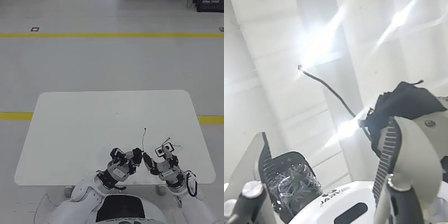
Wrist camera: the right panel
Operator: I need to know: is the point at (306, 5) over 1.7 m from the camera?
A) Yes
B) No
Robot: A)
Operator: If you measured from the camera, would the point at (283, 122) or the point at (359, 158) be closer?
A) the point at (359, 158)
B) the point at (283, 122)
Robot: B)
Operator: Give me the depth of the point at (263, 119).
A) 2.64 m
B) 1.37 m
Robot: A)
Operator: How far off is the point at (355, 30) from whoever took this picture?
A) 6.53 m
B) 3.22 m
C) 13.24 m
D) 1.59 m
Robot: B)
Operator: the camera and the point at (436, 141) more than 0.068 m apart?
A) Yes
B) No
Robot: A)
